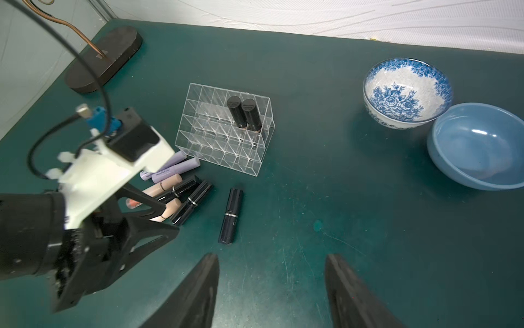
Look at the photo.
Would the plain blue bowl near (475, 139) mostly fit inside a crop of the image's left half?
no

After spinning the image a full circle, would the blue-and-white bowl near (408, 92) lie right or left of centre?
right

If the camera rolled a full turn around its lens axis, which side of the image would the blue-and-white bowl near (408, 92) be on, left or right?
right

